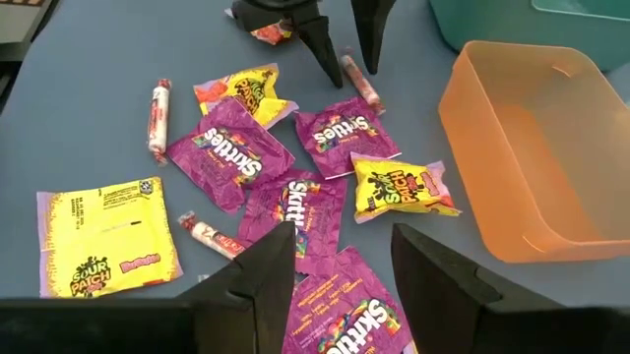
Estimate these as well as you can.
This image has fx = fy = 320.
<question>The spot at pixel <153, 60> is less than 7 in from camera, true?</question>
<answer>No</answer>
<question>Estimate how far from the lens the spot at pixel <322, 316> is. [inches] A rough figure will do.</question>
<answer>Around 8 in.</answer>
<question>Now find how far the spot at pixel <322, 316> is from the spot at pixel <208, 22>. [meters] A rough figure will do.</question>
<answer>It's about 0.31 m.</answer>
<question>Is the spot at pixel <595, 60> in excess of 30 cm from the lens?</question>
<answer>Yes</answer>
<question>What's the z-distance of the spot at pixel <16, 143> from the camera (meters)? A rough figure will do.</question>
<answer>The camera is 0.24 m from the spot at pixel <16, 143>.</answer>
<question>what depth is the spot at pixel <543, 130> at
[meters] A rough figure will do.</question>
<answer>0.32 m.</answer>
